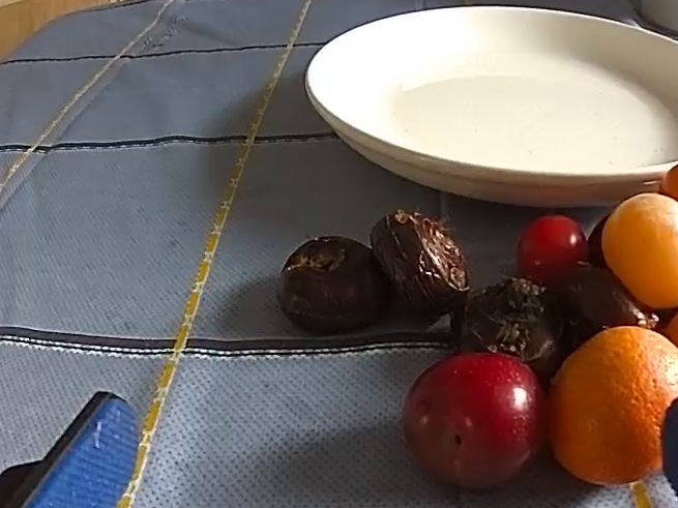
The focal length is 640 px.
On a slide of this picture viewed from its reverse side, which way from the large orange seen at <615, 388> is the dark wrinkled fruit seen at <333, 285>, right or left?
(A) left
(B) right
(B)
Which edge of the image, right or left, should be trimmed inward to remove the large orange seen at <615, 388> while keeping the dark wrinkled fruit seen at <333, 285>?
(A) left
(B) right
(B)
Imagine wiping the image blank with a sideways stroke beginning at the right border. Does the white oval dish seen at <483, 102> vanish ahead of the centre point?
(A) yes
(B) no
(A)
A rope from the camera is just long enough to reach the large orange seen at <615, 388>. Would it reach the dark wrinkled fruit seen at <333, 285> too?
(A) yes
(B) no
(B)
